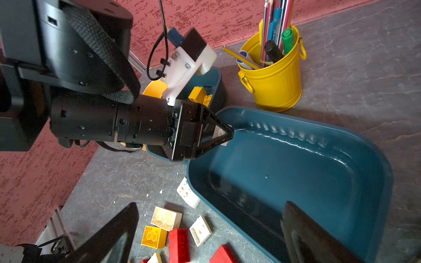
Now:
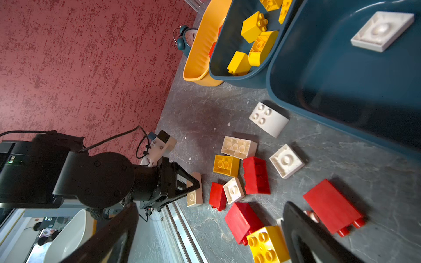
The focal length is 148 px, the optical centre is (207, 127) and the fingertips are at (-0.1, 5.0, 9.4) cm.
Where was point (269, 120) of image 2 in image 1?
[191, 195]
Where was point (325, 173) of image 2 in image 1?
[223, 238]
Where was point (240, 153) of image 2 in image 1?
[167, 224]
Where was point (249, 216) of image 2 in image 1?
out of view
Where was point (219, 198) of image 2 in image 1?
out of view
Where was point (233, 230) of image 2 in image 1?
out of view
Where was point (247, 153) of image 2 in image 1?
[172, 224]
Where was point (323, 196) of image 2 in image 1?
[221, 262]
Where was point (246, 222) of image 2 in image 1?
out of view
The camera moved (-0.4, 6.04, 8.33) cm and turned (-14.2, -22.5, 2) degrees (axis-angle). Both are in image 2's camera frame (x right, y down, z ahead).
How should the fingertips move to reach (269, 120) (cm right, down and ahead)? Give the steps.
Same point in image 1: (191, 195)
Lens distortion: small, but non-square pixels can throw off triangulation
Estimated depth ≈ 22.8 cm
Right of the camera = (x − centre x) × depth ÷ focal length = (269 − 207) × 22.8 ÷ 148 = 9.6 cm
Down from the camera = (y − centre y) × depth ÷ focal length = (120 − 127) × 22.8 ÷ 148 = -1.1 cm
From the fingertips = (right, down, depth) − fingertips = (9.6, -1.1, 22.8) − (-0.1, 5.0, 9.4) = (9.7, -6.1, 13.4) cm
Would closing now pinch that exact spot? no
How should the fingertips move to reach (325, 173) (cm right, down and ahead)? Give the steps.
Same point in image 1: (223, 238)
Lens distortion: small
Without the rotation = (223, 238) rotated by (14.2, 22.5, -2) degrees = (284, 197)
Disparity in x = 284 − 325 = -41 px
Pixels from centre = 284 − 207 = 77 px
Depth = (focal length × move right − pixels from centre × move ahead) ÷ disparity = (148 × (-0.4) − 77 × 8.33) ÷ (-41) = (-59.2 − 641.41) ÷ (-41) = -700.61 ÷ (-41) = 17.1 cm
Right of the camera ≈ 13.7 cm
Down from the camera ≈ 4.9 cm
From the fingertips = (right, down, depth) − fingertips = (13.7, 4.9, 17.1) − (-0.1, 5.0, 9.4) = (13.8, -0.1, 7.7) cm
Would closing now pinch that exact spot? no
